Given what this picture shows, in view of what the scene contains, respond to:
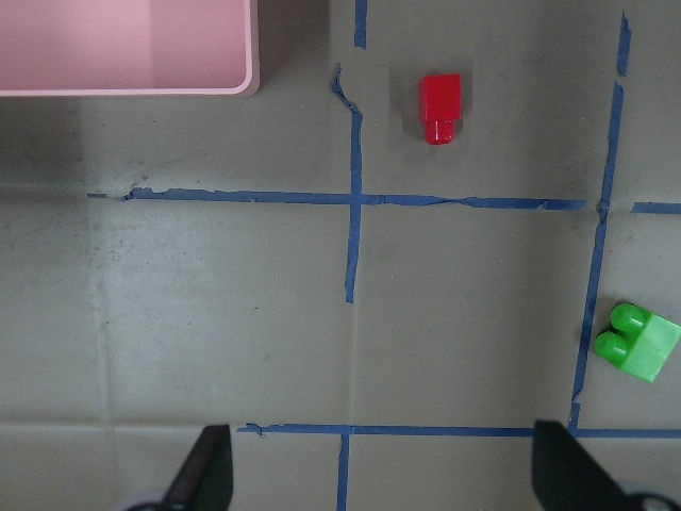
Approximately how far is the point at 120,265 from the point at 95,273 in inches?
1.03

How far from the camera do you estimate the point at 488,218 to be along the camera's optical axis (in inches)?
18.62

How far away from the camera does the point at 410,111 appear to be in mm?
451

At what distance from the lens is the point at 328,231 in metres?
0.473

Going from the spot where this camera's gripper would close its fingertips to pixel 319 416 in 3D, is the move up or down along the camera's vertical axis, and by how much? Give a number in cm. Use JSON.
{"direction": "down", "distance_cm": 10.9}

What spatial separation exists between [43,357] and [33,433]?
0.087m

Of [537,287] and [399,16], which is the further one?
[537,287]

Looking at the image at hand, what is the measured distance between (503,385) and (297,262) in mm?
247

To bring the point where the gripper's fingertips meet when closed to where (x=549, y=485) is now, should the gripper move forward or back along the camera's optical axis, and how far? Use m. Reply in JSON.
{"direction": "back", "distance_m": 0.026}

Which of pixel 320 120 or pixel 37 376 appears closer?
pixel 320 120

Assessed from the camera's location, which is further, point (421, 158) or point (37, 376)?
point (37, 376)

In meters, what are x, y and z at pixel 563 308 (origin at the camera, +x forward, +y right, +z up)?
(0.493, 0.220, -0.052)

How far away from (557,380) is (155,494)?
1.439 ft

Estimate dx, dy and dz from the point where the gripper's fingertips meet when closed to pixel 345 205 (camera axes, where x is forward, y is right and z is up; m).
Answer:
(0.308, -0.009, 0.104)

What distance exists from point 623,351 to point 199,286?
0.412 metres

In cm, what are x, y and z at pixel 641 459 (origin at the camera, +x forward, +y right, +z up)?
(52.9, 32.1, -21.9)

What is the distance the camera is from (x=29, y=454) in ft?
1.686

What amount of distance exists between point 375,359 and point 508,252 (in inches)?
6.61

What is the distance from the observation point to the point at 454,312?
19.35 inches

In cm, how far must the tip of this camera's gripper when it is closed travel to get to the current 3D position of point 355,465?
39.9

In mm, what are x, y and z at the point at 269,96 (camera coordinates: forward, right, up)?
(446, -66, 143)

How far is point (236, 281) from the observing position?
0.481 m

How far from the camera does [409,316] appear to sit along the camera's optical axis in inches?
19.34

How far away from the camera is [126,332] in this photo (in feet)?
1.605

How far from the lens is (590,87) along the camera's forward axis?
450mm
